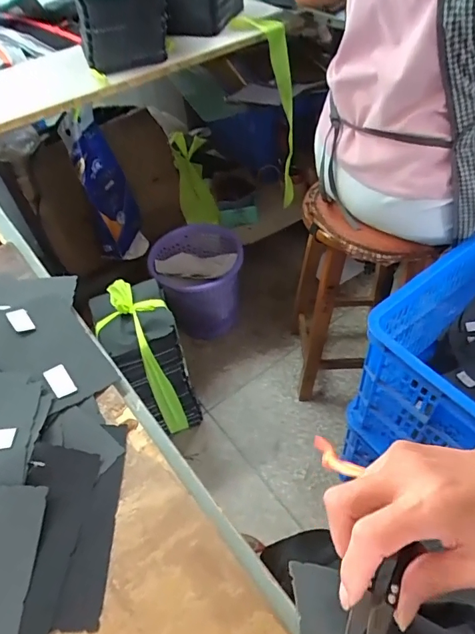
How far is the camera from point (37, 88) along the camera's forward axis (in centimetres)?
129.1

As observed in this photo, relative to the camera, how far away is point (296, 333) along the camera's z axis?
1483 mm

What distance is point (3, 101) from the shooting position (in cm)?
130.0

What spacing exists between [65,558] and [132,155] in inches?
61.61

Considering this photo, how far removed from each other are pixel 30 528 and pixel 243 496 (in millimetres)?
872

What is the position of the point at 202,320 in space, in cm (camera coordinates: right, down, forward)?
(-11.4, 1.2, 142.9)

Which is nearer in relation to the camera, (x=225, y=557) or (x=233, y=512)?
(x=225, y=557)

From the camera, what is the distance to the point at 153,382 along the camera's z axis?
1070mm

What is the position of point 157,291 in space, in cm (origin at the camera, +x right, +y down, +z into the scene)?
(-20.5, -6.6, 112.6)

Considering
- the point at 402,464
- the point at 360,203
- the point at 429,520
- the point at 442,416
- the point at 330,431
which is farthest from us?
the point at 330,431

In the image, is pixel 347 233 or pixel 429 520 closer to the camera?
pixel 429 520

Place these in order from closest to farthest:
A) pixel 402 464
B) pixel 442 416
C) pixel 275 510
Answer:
pixel 402 464
pixel 442 416
pixel 275 510

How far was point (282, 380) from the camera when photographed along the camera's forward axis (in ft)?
4.528

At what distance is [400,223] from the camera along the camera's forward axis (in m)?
0.777

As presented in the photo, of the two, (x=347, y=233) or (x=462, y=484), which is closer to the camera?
(x=462, y=484)

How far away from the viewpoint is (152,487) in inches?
15.15

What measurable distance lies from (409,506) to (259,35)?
1.320m

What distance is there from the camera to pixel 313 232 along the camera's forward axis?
91.9 centimetres

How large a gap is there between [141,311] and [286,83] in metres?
0.882

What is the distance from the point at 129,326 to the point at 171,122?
1939 millimetres

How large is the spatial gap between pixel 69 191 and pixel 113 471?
1.313 metres

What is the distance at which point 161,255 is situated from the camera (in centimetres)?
150.6

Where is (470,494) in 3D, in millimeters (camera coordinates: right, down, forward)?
(113, 86, 214)
